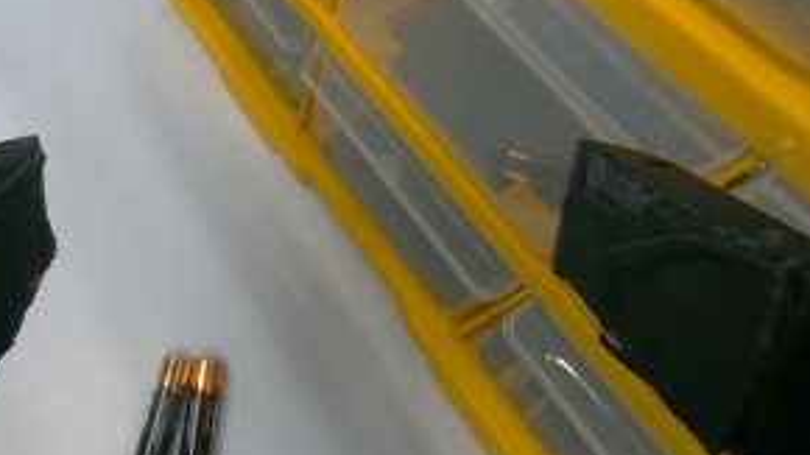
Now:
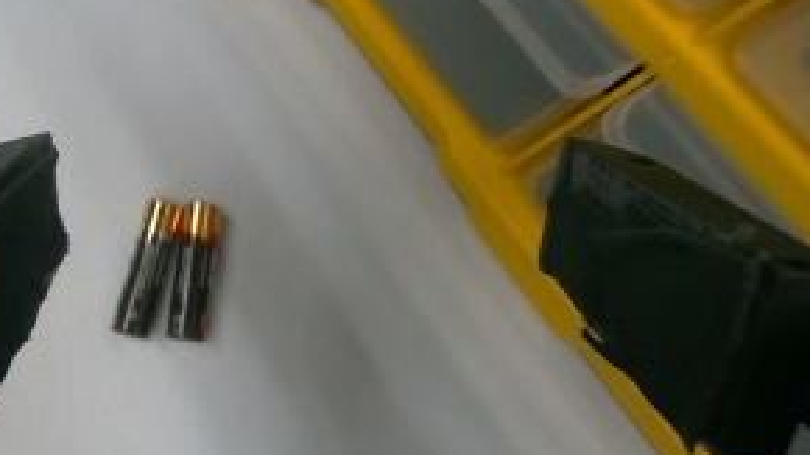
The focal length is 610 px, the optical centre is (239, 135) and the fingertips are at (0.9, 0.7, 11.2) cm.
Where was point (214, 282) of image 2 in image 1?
[216, 430]
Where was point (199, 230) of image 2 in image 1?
[205, 384]
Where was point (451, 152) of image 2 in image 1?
[410, 319]
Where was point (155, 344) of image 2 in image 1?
out of view
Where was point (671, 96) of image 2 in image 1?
[542, 311]
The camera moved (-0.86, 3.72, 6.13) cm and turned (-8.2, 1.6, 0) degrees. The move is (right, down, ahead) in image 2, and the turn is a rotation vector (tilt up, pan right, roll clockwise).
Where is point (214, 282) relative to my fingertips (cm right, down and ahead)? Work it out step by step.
Same point in image 1: (216, 430)
Lens distortion: small
Without the rotation = (216, 430) rotated by (8.2, -1.6, 0) degrees = (201, 329)
Shift in y = 329 - 282 = 47 px
Pixels from centre = 329 - 135 = 194 px
Depth = (focal length * move down - pixels from centre * move ahead) / shift = (610 * 3.72 - 194 * 6.13) / 47 = (2269.2 - 1189.22) / 47 = 1079.98 / 47 = 23.0 cm
Right of the camera = (x - centre x) * depth / focal length = (214 - 239) * 23.0 / 610 = -0.9 cm
Down from the camera = (y - centre y) * depth / focal length = (282 - 135) * 23.0 / 610 = 5.5 cm
Offset = (right, down, depth) - fingertips = (-0.9, 5.5, 23.0) - (0.9, 0.7, 11.2) = (-1.8, 4.8, 11.8) cm
Between the fingers? no
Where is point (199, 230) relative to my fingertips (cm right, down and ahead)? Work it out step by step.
Same point in image 1: (205, 384)
Lens distortion: small
Without the rotation = (205, 384) rotated by (8.2, -1.6, 0) degrees = (190, 288)
Shift in y = 288 - 230 = 58 px
Pixels from centre = 288 - 135 = 153 px
Depth = (focal length * move down - pixels from centre * move ahead) / shift = (610 * 3.72 - 153 * 6.13) / 58 = (2269.2 - 937.89) / 58 = 1331.31 / 58 = 23.0 cm
Right of the camera = (x - centre x) * depth / focal length = (199 - 239) * 23.0 / 610 = -1.5 cm
Down from the camera = (y - centre y) * depth / focal length = (230 - 135) * 23.0 / 610 = 3.6 cm
Offset = (right, down, depth) - fingertips = (-1.5, 3.6, 23.0) - (0.9, 0.7, 11.2) = (-2.4, 2.9, 11.8) cm
Between the fingers? no
